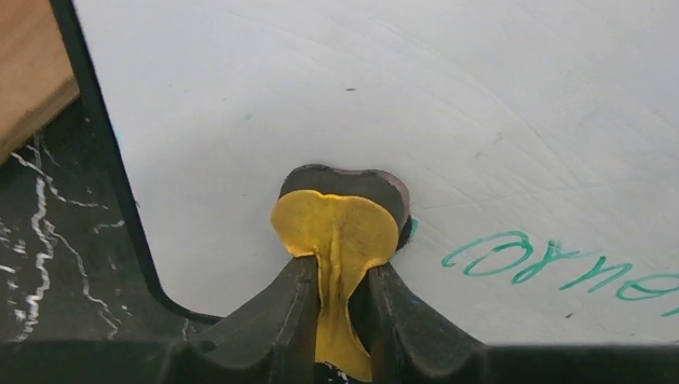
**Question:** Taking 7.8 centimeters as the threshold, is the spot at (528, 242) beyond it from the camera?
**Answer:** Yes

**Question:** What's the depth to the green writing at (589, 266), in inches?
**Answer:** Approximately 5.8 inches.

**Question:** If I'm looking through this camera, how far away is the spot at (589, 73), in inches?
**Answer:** About 4.4 inches.

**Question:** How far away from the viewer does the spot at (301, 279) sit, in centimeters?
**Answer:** 11.4 centimeters or so.

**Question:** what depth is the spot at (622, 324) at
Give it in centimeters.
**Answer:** The spot at (622, 324) sits about 15.7 centimeters away.

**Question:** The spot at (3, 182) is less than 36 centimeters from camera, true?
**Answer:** Yes

